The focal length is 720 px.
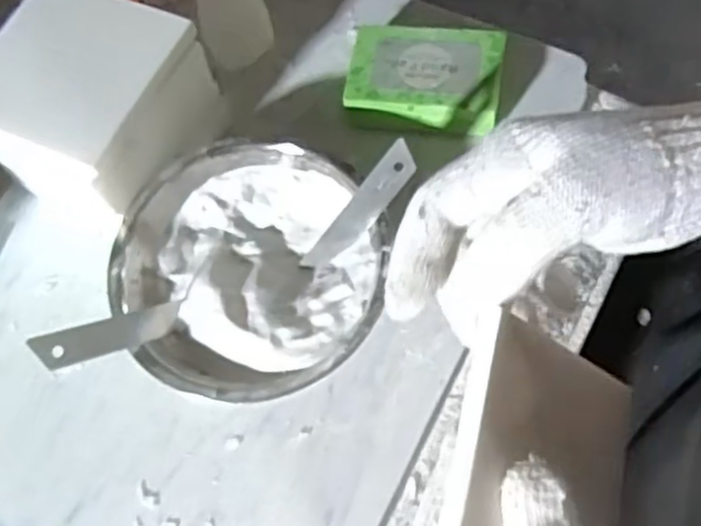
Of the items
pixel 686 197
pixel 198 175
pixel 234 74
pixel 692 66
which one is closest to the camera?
pixel 686 197

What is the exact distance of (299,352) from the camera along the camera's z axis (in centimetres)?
36.9

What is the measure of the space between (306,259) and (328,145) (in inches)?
3.51

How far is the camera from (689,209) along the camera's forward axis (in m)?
0.276

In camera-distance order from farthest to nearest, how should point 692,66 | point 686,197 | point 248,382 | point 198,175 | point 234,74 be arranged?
point 692,66 > point 234,74 > point 198,175 > point 248,382 > point 686,197

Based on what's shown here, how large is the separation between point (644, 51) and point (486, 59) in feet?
3.646

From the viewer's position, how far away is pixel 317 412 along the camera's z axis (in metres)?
0.391

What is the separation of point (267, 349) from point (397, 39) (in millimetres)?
208

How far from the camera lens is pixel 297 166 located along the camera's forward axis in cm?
41.8

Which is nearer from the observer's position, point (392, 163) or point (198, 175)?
point (392, 163)

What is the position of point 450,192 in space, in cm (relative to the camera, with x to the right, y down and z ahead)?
(4.0, -2.8, 29.2)

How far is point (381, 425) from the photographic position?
1.267 feet

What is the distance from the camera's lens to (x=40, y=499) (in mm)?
391

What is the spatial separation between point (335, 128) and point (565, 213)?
223 millimetres

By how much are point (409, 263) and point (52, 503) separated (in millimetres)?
240

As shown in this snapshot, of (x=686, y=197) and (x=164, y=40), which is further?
(x=164, y=40)

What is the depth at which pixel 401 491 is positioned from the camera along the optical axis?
1.233 ft

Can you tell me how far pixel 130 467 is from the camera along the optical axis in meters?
0.394

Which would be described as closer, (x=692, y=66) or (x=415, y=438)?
(x=415, y=438)

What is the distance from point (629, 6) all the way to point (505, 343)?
1.371 metres

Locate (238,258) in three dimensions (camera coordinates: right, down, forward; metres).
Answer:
(-0.063, -0.003, 0.409)

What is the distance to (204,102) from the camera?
431 mm

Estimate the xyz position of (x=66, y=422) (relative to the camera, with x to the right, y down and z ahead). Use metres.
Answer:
(-0.156, 0.088, 0.406)
